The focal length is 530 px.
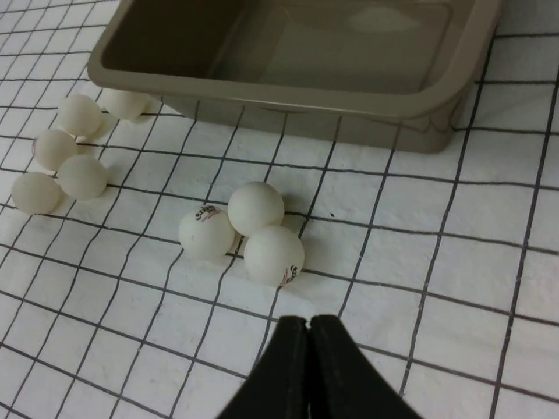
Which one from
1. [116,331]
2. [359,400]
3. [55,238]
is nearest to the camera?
[359,400]

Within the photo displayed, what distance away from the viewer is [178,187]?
17.59 inches

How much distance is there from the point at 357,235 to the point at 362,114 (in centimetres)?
9.6

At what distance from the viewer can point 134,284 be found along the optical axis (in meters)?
0.417

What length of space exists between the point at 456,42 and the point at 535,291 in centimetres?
20.1

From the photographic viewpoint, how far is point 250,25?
508 millimetres

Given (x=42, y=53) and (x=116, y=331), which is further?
(x=42, y=53)

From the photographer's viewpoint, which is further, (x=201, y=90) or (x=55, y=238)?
(x=55, y=238)

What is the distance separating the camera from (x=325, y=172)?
15.39 inches

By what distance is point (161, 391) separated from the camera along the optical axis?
14.24 inches

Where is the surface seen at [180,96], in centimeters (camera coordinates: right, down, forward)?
(-6.9, -7.9, 37.2)

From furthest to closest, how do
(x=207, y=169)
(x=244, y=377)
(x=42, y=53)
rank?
(x=42, y=53) > (x=207, y=169) > (x=244, y=377)

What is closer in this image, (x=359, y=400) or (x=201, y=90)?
(x=359, y=400)

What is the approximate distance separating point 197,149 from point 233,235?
11.2 centimetres

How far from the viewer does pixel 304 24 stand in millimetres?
477

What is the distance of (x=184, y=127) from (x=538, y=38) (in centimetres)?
29.3

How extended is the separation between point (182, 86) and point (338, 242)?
0.498 ft

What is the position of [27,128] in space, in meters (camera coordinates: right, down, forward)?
(-0.275, -0.088, 0.587)

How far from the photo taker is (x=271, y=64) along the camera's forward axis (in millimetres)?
470

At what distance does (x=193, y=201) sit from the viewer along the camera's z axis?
17.02 inches

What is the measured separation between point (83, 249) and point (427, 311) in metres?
0.297

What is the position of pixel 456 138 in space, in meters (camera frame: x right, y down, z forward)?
(0.120, -0.049, 0.358)

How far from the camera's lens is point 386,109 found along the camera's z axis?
11.01 inches
